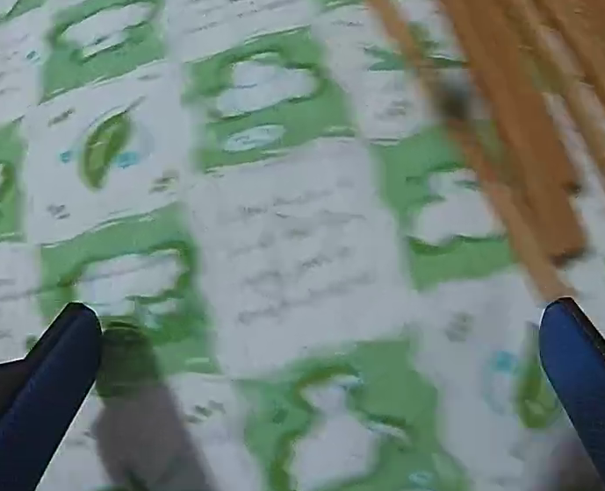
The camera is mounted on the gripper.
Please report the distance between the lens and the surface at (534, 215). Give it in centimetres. Around 12 cm.
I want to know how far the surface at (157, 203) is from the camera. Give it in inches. Roughly 5 in from the viewpoint.
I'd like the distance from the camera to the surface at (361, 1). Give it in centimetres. Somewhere near 16 cm.
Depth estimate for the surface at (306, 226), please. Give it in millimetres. 132 mm.
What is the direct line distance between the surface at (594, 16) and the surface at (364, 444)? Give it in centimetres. Close to 15 cm.
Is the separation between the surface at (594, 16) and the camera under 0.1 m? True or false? False
